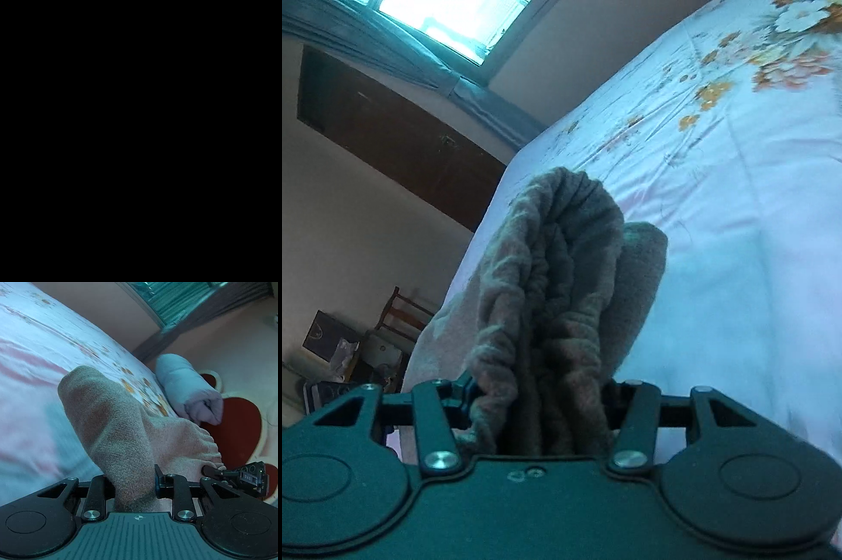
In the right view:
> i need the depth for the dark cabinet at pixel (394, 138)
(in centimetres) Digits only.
189.4
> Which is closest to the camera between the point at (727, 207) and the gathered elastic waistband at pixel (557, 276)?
gathered elastic waistband at pixel (557, 276)
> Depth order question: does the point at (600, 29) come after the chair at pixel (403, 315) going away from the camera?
nope
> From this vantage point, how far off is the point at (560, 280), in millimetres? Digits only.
125
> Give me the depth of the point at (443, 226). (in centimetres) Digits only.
250.7
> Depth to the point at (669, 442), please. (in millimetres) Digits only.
170
